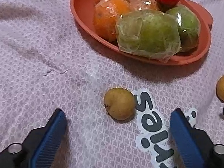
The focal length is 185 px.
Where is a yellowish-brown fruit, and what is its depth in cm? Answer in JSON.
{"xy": [119, 103], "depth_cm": 13.0}
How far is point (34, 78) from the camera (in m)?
0.137
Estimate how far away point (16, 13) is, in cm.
16.3
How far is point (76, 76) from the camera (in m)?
0.147
